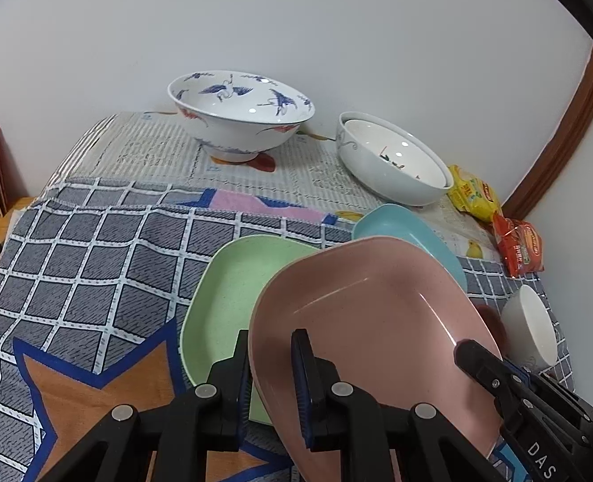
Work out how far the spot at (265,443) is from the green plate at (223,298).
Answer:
11.0 cm.
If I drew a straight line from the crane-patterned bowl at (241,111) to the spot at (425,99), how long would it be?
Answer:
33.5 cm.
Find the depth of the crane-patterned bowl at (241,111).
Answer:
37.3 cm.
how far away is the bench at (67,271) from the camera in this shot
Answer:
16.0 cm.
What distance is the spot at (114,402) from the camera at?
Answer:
11.2 cm.
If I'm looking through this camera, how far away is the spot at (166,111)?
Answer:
37.2 cm.
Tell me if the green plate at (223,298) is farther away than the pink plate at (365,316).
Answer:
Yes.
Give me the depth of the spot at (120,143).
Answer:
29.3 cm.
